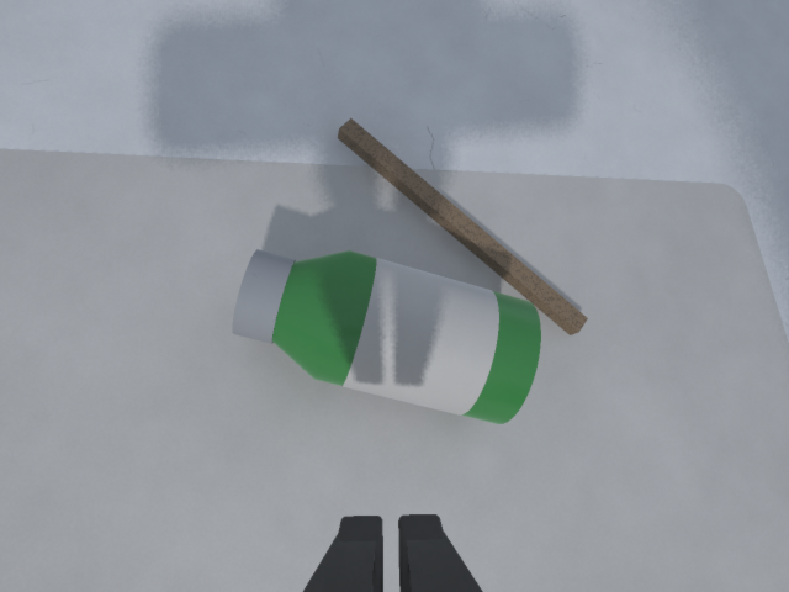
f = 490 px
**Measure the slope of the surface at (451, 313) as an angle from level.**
About 10 degrees

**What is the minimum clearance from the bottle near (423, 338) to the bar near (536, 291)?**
About 2.1 cm

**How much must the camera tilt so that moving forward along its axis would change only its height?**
About 21 degrees

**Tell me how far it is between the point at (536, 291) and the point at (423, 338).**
About 7.9 cm

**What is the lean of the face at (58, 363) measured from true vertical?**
About 90 degrees

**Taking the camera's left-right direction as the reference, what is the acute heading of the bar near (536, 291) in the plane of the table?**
About 39 degrees

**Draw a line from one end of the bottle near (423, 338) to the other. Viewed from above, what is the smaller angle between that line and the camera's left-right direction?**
About 12 degrees

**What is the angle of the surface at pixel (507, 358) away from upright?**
About 76 degrees

